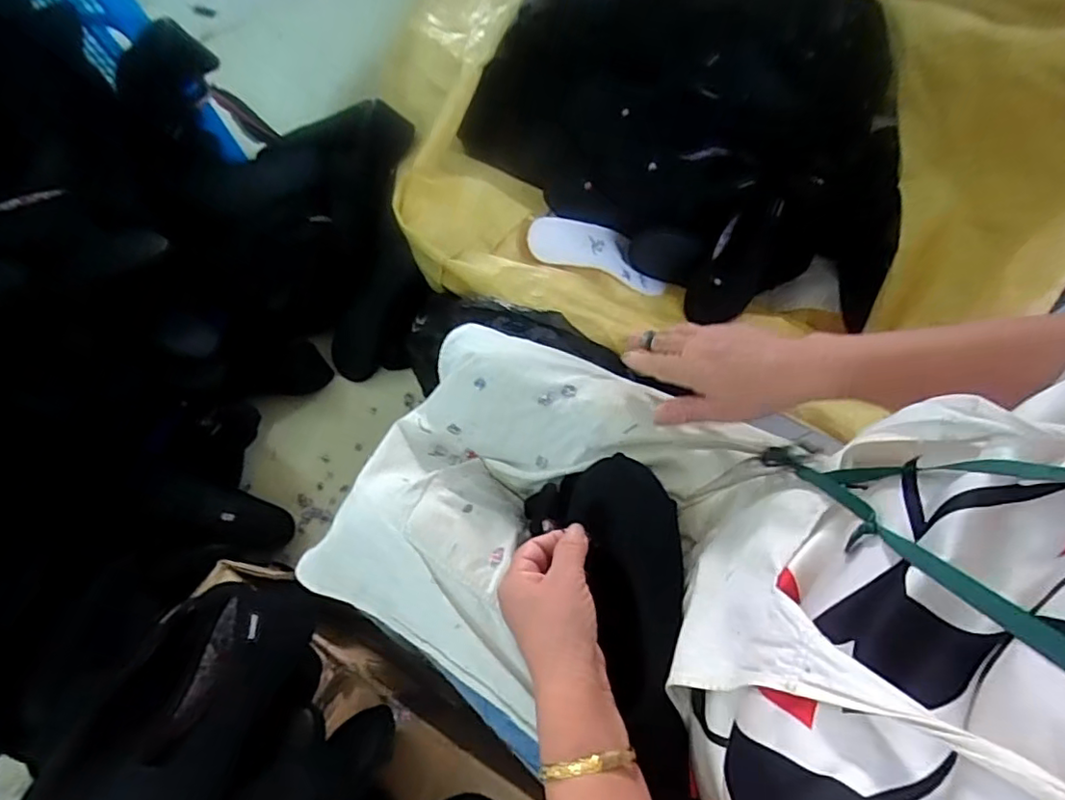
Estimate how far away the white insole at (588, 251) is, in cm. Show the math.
Edge pixels: (526, 241), (666, 285)
Actual size ≈ 24.7 cm
Apparent size = √((666 - 526)² + (285 - 241)²) = 147 px
Focal length ≈ 590 px
Distance from the camera = focal length × actual size / apparent size = 590 × 24.7 / 147 = 99.1 cm
